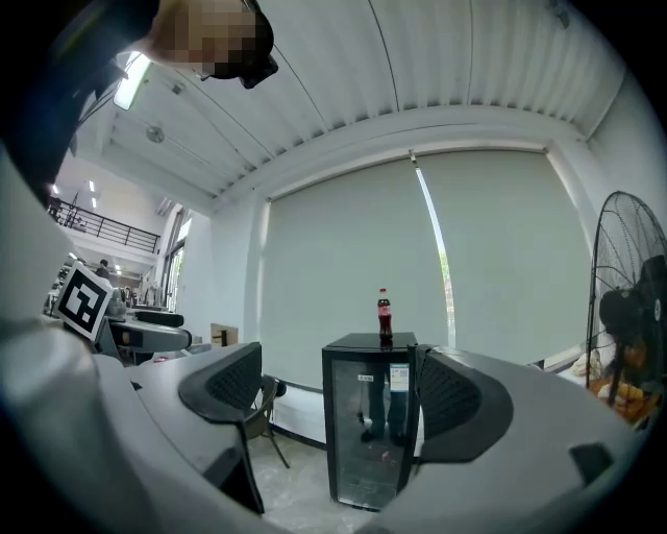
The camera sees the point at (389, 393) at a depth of 45cm.
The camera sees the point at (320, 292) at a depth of 131cm.
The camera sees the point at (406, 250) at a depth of 110cm.
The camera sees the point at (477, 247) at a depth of 90cm.
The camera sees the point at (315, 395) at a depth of 116cm.
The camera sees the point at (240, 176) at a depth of 174cm.
